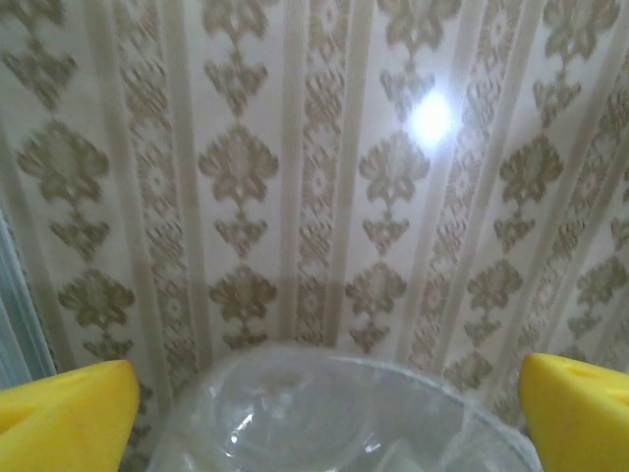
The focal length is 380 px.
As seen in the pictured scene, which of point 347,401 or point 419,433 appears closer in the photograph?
point 419,433

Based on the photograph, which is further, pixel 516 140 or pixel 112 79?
pixel 516 140

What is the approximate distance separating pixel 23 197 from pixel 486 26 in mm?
412

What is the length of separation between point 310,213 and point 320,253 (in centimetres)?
4.5

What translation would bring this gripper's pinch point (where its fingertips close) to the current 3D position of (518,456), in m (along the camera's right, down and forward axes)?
(0.139, 0.120, 0.173)

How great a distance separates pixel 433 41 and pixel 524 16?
3.05 inches

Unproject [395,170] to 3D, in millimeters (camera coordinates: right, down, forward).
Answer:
(72, -61, 357)

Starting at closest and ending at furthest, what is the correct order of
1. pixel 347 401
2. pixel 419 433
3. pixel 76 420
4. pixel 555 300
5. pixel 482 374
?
pixel 76 420
pixel 419 433
pixel 347 401
pixel 555 300
pixel 482 374

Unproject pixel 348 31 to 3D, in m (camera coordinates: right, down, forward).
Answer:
(0.024, -0.161, 0.298)

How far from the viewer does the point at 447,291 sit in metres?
0.431

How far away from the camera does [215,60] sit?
29.5 centimetres

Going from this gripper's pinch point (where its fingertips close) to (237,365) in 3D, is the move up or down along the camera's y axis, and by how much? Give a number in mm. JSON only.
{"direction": "down", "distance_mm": 80}

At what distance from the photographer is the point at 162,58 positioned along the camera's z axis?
0.950ft

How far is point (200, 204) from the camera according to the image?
34.6cm

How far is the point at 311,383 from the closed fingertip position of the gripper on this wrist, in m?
0.264

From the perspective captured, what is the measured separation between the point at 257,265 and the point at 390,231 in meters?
0.138

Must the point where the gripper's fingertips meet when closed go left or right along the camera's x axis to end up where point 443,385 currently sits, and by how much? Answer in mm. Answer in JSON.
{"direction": "right", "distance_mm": 103}

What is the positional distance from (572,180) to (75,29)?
0.459 meters

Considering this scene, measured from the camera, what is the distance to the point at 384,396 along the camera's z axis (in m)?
0.337

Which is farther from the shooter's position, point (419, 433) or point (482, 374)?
point (482, 374)

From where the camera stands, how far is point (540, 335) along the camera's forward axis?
0.484 meters

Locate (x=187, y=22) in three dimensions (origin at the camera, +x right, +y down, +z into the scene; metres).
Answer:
(-0.097, -0.159, 0.281)

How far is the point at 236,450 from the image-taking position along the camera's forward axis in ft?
1.005

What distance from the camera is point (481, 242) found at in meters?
0.407

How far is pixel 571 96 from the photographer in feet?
1.137

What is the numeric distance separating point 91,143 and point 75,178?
0.036 m

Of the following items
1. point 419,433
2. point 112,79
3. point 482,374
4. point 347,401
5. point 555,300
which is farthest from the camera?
point 482,374
